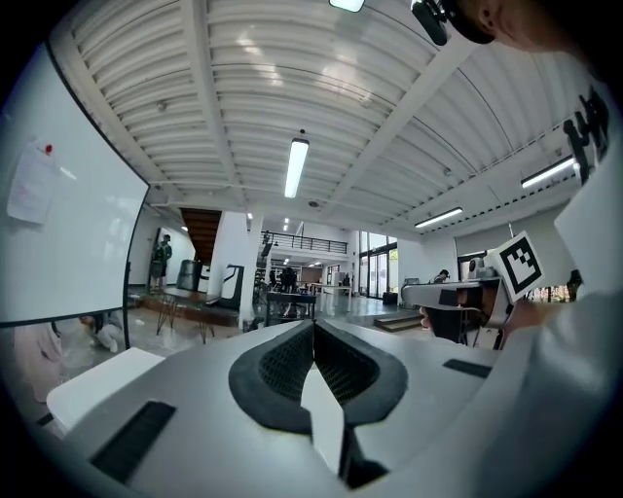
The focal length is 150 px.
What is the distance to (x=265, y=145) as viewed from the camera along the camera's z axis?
1745 mm

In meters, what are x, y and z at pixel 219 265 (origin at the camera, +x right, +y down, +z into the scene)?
(-2.274, 0.415, 3.212)

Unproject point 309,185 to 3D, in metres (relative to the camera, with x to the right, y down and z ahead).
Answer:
(-0.079, -1.189, 2.654)

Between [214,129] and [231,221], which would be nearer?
[214,129]

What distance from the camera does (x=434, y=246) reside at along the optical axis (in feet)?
13.720

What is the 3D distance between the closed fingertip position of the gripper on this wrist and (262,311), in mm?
3491

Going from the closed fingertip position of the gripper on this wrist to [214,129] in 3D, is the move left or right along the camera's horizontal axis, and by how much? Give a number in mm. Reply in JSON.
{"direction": "left", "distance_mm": 1152}

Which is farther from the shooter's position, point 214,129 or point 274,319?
point 274,319

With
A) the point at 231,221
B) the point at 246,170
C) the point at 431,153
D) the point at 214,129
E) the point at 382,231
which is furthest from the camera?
the point at 382,231

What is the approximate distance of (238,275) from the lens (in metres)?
3.301

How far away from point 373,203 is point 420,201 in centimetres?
103.8

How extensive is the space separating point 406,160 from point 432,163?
43.9cm

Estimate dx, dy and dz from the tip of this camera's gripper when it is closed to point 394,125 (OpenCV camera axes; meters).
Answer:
(0.856, -1.352, 1.064)

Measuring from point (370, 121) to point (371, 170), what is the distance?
88.7 cm

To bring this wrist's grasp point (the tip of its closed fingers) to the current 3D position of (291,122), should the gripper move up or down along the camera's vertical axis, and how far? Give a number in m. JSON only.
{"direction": "up", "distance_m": 1.514}

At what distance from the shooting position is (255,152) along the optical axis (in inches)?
73.31

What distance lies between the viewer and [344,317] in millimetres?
3556

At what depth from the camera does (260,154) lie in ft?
6.255

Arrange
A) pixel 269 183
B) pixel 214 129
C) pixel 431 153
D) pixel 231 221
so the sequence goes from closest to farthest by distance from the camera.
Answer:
1. pixel 214 129
2. pixel 431 153
3. pixel 269 183
4. pixel 231 221

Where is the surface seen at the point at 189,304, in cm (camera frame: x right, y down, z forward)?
(-283.7, 130.8, 266.1)

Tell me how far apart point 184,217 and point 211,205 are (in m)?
1.349

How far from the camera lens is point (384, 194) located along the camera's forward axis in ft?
8.796

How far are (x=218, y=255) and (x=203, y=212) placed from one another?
1431 millimetres

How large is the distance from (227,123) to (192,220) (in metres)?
3.450

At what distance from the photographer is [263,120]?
4.411 ft

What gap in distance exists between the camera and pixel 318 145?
1.723 metres

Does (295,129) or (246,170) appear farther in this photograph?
(246,170)
